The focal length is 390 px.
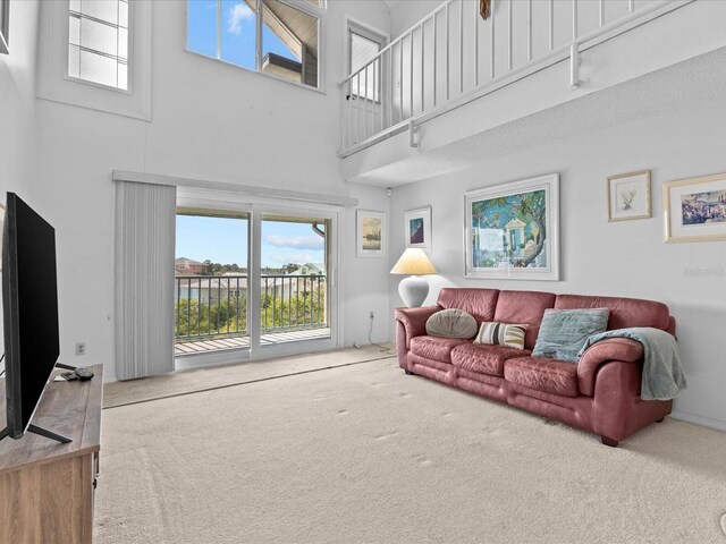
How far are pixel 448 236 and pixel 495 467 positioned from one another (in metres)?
3.00

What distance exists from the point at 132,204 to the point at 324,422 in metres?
2.69

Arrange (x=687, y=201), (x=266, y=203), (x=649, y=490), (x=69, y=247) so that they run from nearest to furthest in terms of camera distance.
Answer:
(x=649, y=490) → (x=687, y=201) → (x=69, y=247) → (x=266, y=203)

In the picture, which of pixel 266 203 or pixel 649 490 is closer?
pixel 649 490

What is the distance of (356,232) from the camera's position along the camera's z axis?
17.2 feet

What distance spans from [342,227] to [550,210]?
2.49 metres

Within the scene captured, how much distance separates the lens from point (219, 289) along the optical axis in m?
4.60

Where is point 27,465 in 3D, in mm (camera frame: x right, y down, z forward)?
(-854, 493, 1005)

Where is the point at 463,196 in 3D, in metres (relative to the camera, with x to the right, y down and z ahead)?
(1.14, -0.86, 4.48)

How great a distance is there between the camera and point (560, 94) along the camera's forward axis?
2.67 metres

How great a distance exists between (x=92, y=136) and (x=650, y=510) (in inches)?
185

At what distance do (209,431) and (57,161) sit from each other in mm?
2692

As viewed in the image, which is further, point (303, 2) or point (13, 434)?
point (303, 2)

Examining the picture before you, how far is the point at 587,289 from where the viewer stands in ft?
11.2

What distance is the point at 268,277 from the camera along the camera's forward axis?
4777 millimetres

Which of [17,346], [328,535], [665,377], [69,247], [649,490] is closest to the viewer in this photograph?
[17,346]

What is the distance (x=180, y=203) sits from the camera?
4051 millimetres

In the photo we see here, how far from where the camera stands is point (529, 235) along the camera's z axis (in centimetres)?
381

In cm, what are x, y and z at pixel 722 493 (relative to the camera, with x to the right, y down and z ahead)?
(168, 104, 184)

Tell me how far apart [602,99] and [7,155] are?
3.74 m

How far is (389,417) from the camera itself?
109 inches

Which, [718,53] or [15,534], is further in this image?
[718,53]

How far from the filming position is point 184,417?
109 inches
